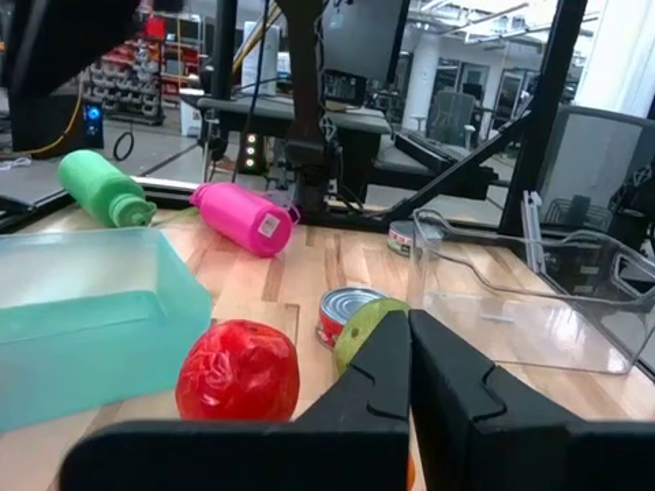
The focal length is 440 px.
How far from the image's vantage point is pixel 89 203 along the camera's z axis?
628 mm

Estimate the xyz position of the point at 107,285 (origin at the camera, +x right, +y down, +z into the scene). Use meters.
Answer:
(-0.225, 0.042, 0.474)

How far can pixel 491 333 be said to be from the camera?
1.401 feet

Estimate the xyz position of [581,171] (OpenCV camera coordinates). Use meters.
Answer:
(1.184, -0.347, 1.950)

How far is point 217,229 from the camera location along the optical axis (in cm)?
64.9

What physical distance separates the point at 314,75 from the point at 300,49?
0.039m

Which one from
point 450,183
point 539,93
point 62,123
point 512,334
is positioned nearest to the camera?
point 512,334

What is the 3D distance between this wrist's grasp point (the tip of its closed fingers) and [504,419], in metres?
0.052

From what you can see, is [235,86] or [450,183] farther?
[235,86]

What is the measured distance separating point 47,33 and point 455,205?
96.0cm

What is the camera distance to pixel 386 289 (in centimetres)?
55.8

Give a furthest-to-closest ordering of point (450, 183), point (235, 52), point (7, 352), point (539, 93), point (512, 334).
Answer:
point (235, 52) → point (450, 183) → point (539, 93) → point (512, 334) → point (7, 352)

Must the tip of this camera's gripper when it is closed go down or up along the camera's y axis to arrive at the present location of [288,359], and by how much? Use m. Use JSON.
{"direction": "down", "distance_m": 0.055}

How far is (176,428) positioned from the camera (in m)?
0.036

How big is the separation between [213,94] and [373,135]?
1.330ft

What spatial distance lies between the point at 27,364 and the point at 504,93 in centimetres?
456.5

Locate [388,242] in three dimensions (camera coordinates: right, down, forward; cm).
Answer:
(10.0, -0.5, 71.4)

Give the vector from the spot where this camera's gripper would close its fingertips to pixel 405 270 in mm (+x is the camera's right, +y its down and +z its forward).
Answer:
(92, 16, 516)

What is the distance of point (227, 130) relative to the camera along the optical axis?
3.672 ft

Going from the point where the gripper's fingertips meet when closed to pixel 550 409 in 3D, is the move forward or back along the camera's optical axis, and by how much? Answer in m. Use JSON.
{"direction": "back", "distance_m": 0.050}

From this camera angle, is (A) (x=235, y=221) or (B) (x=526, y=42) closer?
(A) (x=235, y=221)

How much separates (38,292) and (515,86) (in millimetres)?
4477

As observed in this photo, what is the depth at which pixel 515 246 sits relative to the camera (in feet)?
2.476

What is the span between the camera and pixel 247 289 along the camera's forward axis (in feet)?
1.691

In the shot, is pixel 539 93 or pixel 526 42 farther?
pixel 526 42

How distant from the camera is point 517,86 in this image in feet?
13.410

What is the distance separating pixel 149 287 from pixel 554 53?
67.4 centimetres
